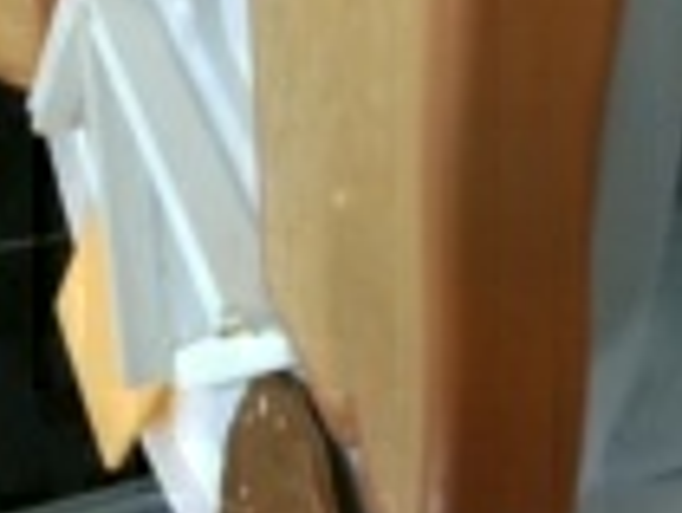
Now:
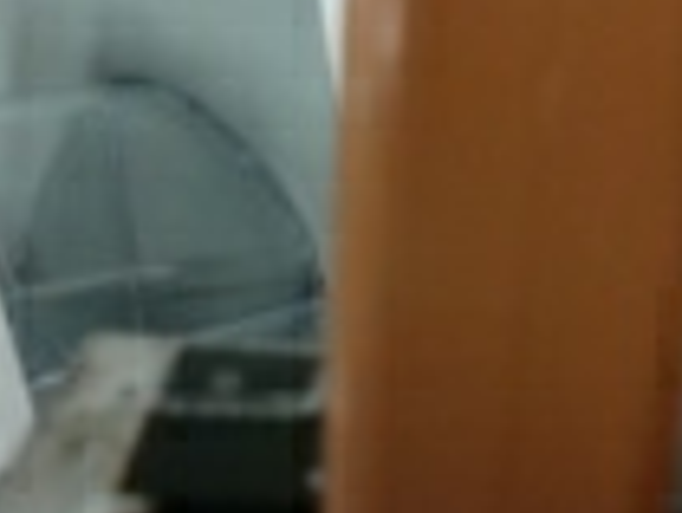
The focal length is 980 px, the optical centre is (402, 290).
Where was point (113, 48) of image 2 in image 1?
out of view
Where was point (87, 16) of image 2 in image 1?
out of view
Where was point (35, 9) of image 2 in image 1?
out of view
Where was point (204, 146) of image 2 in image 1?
out of view
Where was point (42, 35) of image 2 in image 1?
out of view
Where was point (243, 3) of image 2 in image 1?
out of view
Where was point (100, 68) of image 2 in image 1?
out of view
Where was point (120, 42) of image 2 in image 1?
out of view
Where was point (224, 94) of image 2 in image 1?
out of view
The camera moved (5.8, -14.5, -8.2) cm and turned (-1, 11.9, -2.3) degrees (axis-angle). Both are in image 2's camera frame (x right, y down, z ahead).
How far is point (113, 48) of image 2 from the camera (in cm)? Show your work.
In image 1: out of view, so can't triangulate
Estimated depth ≈ 29.2 cm
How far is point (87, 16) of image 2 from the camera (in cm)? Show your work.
In image 1: out of view, so can't triangulate
Estimated depth ≈ 29.8 cm
